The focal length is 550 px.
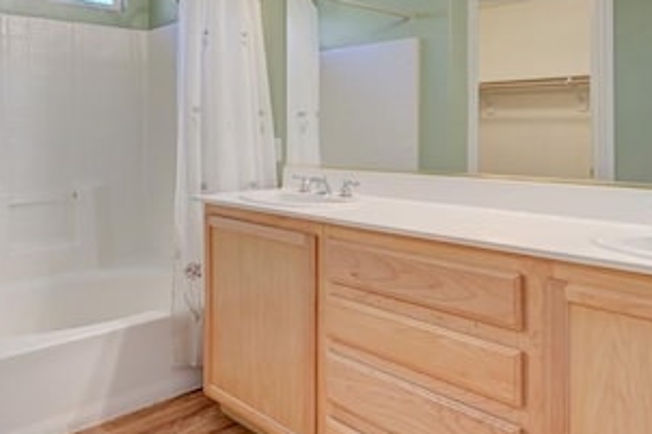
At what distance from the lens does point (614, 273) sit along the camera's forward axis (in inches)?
54.5

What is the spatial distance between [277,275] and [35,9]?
79.7 inches

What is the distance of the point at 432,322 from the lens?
5.43 feet

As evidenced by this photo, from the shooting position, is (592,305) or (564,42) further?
(564,42)

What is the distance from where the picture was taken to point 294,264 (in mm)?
1955

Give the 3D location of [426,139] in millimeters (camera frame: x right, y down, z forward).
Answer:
(359, -319, 2296)

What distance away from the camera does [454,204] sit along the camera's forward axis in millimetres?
2212

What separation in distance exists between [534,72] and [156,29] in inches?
84.2

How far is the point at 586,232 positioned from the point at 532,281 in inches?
14.5

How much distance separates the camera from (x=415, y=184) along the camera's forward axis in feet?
7.59

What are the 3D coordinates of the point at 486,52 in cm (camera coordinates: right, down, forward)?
(54, -60, 211)

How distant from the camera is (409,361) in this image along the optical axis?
1709 millimetres

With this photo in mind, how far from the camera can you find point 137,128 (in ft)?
10.6

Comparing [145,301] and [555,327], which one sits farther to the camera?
[145,301]

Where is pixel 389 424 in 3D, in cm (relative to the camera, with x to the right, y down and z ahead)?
(14, 57, 177)

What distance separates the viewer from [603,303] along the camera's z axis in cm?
141

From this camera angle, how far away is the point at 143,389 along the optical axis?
242 centimetres

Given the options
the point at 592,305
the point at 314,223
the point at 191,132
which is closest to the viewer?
the point at 592,305

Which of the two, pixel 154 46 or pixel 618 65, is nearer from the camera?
pixel 618 65

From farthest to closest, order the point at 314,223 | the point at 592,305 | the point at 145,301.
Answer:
the point at 145,301 > the point at 314,223 > the point at 592,305

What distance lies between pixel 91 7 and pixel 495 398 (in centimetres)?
276

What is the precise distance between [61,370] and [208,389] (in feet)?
1.95

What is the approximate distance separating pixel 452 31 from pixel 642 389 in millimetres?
1313
